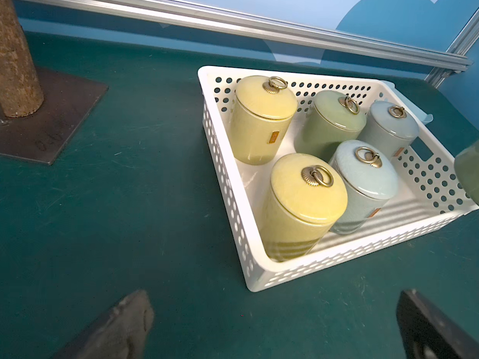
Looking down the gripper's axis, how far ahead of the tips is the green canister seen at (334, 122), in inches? 9.7
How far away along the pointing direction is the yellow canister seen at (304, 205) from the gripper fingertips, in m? 0.117
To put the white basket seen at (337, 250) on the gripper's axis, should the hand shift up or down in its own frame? down
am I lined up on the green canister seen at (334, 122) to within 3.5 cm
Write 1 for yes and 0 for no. 0
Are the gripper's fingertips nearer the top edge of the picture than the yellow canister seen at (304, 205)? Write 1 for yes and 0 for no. 0
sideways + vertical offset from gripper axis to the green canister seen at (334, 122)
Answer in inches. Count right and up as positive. +3.0, -1.3
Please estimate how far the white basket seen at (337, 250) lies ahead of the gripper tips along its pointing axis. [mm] 95
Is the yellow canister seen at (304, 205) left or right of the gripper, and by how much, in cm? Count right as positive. +2.6
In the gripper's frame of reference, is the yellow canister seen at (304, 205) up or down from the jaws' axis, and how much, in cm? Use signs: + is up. -5.4
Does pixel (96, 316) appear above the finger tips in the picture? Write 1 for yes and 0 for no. 0
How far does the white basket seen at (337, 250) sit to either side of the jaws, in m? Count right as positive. +0.053
